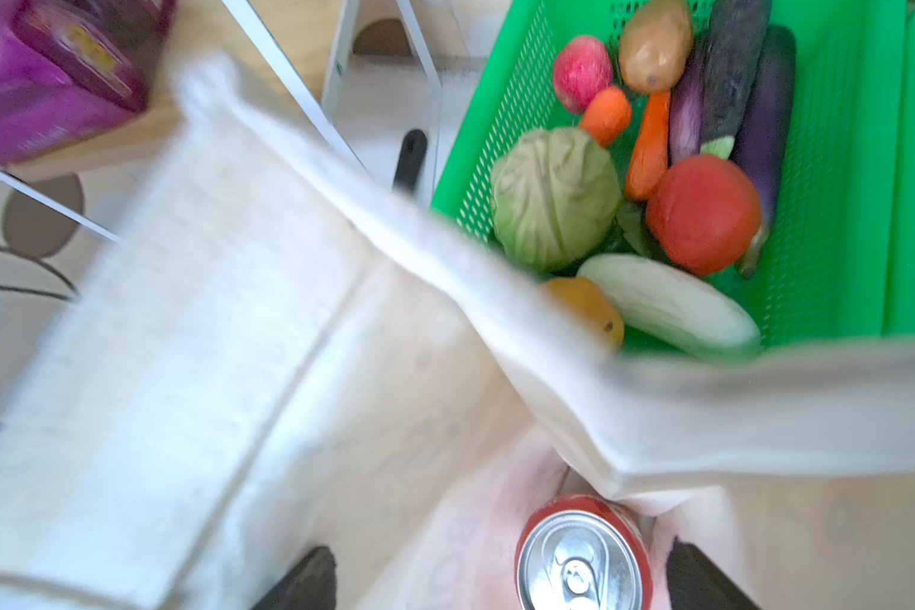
If the robot picked up the red can seen at [583, 578] and carried it over to the cloth tote seen at [195, 363], would it move up or down in the image?
A) up
B) down
Answer:
A)
Which direction must the cloth tote seen at [195, 363] be moved, horizontally, to be centred in the photograph?
A) right
B) left
Answer:
A)
Would carrying the red can seen at [583, 578] to the cabbage seen at [556, 196] move it farther from the camera or closer to the camera?
A) closer
B) farther
Answer:
B)
Is the red can seen at [583, 578] right of the claw?
A) No
B) Yes
Answer:
B)
Which way across the photo must the red can seen at [583, 578] be dragged so that it reaches the green basket seen at [833, 178]? Choose right or left.
A) left
B) right
Answer:
B)
